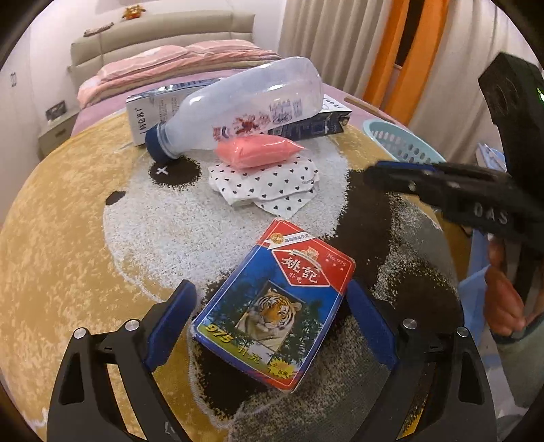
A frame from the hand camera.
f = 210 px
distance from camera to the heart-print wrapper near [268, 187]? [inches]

It's 6.5 inches away.

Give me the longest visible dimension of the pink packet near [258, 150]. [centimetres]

My estimate is 6.6 centimetres.

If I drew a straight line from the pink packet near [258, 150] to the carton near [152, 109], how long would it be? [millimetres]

127 millimetres

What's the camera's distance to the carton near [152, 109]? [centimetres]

Looks like 16.5 centimetres.

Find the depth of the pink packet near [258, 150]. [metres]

Close to 0.157 metres.

